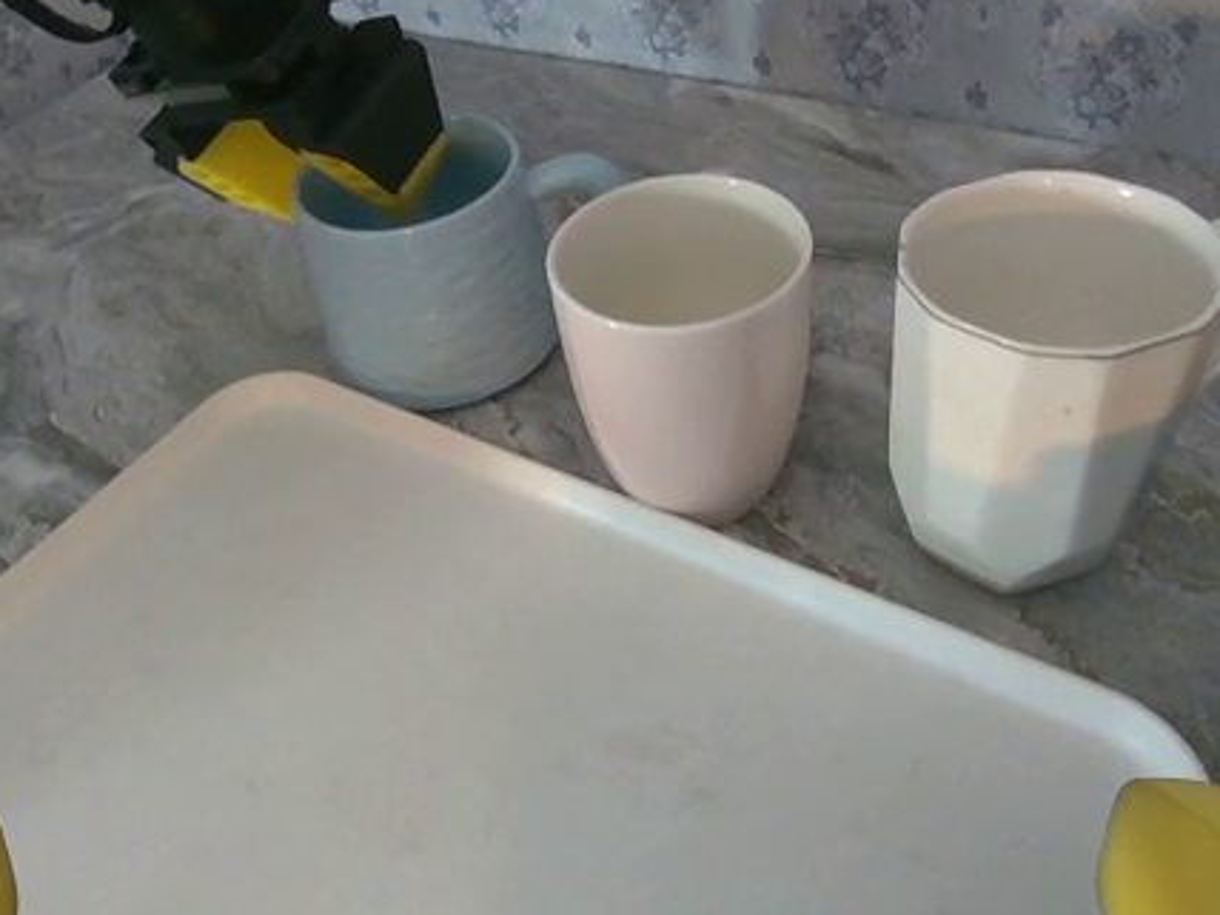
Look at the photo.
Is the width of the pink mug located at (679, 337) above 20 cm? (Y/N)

N

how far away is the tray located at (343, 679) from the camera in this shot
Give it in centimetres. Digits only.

36.5

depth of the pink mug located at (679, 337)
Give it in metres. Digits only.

0.315

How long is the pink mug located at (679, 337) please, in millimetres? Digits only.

114

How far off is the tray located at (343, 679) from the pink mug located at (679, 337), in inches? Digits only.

6.2

